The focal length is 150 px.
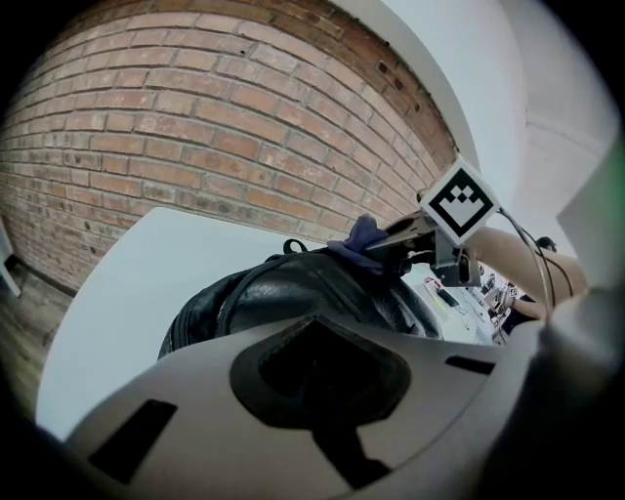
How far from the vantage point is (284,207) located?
43.5 centimetres

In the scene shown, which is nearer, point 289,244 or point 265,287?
point 265,287

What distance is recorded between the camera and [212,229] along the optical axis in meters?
0.34

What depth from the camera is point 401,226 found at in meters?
0.23

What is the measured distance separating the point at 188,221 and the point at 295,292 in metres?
0.37

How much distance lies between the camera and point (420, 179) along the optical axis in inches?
20.88

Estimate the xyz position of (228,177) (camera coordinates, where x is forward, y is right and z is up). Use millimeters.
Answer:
(334, -218, 181)

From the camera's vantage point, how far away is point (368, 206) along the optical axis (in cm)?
53.1

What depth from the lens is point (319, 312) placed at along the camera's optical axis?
14.3cm

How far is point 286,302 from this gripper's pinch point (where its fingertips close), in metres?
0.04

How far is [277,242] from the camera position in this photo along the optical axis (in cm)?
43.7

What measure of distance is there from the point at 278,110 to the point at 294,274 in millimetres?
385

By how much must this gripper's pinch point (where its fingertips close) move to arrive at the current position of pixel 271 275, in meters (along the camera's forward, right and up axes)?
(0.050, -0.052, 0.021)

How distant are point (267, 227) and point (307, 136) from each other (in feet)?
0.94

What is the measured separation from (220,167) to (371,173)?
0.46 metres

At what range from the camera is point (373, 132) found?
0.37 metres

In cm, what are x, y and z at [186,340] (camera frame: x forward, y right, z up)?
(8.6, -10.2, -7.7)

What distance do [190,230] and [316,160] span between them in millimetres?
379

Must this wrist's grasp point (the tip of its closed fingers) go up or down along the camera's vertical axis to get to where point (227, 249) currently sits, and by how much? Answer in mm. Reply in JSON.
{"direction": "up", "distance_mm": 47}

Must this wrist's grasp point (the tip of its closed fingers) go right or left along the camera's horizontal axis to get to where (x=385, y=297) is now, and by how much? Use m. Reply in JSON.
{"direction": "right", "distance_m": 0.093}

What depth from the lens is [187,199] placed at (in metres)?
0.32

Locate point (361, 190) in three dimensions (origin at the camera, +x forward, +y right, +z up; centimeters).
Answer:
(48.3, 17.6, 19.5)

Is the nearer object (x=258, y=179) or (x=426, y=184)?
(x=258, y=179)

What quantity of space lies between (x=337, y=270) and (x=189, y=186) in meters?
0.42

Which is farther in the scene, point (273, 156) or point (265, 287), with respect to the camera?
point (273, 156)

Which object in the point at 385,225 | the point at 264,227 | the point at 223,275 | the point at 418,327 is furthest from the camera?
the point at 385,225

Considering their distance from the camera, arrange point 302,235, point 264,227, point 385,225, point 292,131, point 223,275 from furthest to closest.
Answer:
point 385,225, point 302,235, point 264,227, point 292,131, point 223,275
